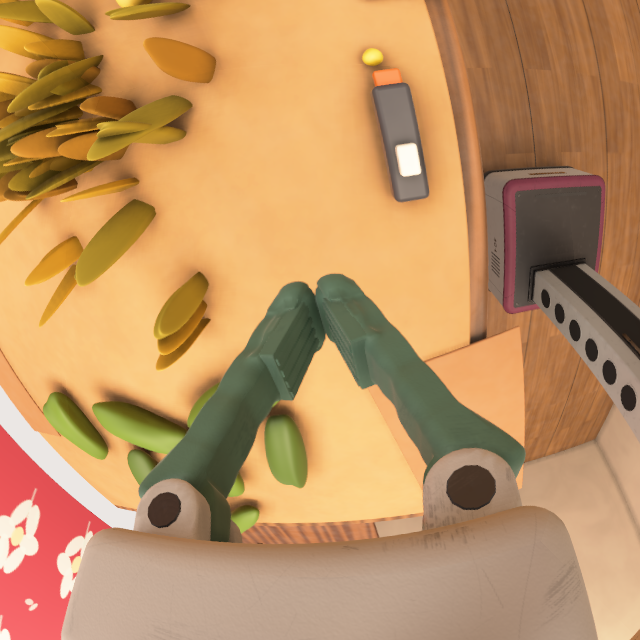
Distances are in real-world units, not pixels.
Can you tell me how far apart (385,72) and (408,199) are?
0.387 ft

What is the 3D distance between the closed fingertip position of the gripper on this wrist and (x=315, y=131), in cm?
21.7

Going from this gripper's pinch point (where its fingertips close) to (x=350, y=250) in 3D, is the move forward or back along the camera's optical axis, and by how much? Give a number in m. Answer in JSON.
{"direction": "forward", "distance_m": 0.198}

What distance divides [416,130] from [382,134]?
1.18 inches

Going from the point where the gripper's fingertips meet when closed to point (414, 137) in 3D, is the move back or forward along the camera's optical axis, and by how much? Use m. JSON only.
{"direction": "forward", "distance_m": 0.108}

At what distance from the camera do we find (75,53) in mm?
198

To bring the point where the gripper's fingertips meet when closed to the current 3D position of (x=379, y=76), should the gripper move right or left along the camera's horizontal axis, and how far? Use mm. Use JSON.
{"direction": "right", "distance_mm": 50}

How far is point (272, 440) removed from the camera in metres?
0.448

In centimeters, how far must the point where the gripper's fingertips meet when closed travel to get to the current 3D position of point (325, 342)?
26.5

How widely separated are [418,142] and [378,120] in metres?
0.039

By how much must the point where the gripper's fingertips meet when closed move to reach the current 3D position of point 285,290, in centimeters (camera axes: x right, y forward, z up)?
(-1.3, -1.5, 0.5)

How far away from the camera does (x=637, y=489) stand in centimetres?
109.8

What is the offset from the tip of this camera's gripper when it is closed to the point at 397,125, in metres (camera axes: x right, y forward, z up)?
(0.066, 0.104, 0.160)

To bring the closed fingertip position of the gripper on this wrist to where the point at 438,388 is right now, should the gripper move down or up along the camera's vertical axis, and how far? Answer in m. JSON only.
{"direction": "down", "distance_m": 0.022}

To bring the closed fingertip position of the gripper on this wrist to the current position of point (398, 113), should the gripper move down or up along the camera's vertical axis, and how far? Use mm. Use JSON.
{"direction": "up", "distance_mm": 169}

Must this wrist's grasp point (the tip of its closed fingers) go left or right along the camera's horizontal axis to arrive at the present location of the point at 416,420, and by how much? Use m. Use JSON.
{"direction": "right", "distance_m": 0.022}

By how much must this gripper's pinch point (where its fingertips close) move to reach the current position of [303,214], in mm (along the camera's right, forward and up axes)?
(-17, 180, 100)

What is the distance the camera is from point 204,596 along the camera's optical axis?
0.108 ft

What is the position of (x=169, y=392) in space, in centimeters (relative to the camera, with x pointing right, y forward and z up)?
(-23.8, 47.1, -11.4)

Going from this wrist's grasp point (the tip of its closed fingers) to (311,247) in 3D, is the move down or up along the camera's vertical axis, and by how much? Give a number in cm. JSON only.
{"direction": "up", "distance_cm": 7.0}
